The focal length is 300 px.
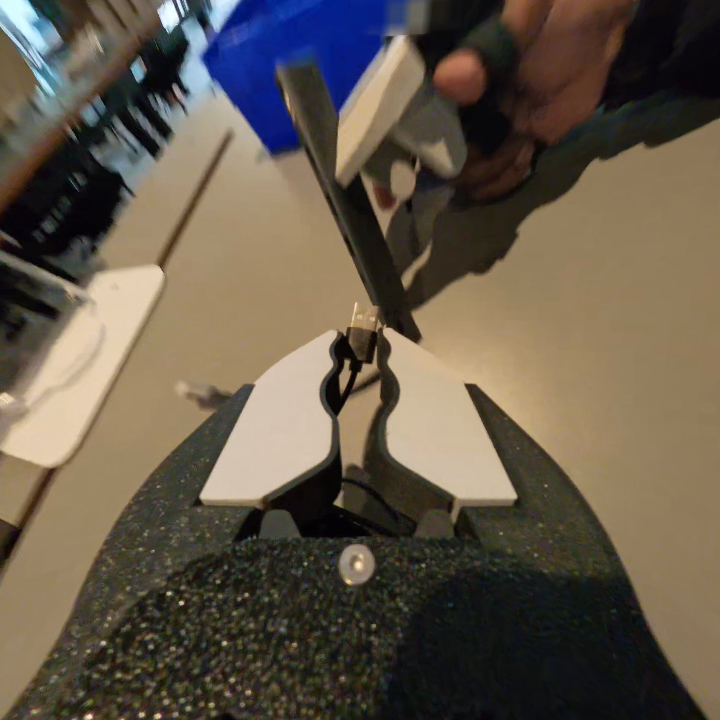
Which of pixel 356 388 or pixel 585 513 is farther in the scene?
pixel 356 388

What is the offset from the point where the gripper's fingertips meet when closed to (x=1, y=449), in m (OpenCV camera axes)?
(-0.371, 0.102, 0.169)

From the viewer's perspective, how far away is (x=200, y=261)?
33.8 centimetres

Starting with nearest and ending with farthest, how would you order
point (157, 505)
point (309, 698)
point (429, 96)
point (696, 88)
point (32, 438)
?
point (309, 698), point (157, 505), point (429, 96), point (696, 88), point (32, 438)

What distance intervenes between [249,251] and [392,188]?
0.601ft

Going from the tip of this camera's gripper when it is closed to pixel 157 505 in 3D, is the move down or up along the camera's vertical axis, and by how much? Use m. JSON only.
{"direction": "down", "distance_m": 0.039}

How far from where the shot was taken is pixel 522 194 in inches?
8.67

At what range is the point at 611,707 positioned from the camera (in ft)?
0.123

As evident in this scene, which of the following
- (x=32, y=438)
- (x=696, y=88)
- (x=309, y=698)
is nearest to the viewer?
(x=309, y=698)

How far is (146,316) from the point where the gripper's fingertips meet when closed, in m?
0.299

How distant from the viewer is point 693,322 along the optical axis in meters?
0.149

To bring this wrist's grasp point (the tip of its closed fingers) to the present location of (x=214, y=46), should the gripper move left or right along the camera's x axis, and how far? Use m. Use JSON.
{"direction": "left", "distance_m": 0.153}

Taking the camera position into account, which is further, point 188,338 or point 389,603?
point 188,338

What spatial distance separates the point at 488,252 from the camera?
0.686 feet

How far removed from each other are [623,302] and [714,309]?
3.5cm

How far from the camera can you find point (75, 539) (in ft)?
0.762

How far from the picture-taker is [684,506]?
0.406ft

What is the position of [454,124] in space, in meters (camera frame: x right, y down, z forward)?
(0.048, -0.118, 0.152)

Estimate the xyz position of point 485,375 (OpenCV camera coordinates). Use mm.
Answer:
(73, 9, 175)

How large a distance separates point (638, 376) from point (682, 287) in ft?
0.186

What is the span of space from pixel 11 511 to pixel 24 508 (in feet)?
0.062

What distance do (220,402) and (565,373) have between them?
0.771 ft

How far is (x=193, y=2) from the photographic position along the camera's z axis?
6.083ft

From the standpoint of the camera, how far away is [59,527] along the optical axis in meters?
0.244

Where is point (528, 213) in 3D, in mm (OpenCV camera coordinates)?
(117, -102, 211)

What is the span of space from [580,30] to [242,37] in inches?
11.33

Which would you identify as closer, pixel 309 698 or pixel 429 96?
pixel 309 698
